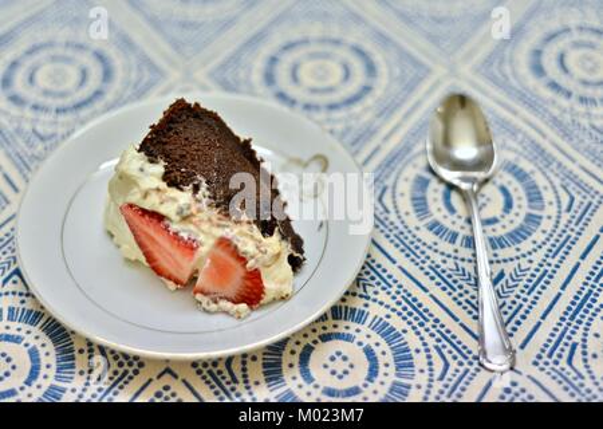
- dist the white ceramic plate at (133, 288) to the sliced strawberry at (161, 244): 3 cm
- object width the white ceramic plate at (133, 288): 17 cm
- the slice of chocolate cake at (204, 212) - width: 7 cm
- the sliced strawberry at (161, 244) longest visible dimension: 5 cm
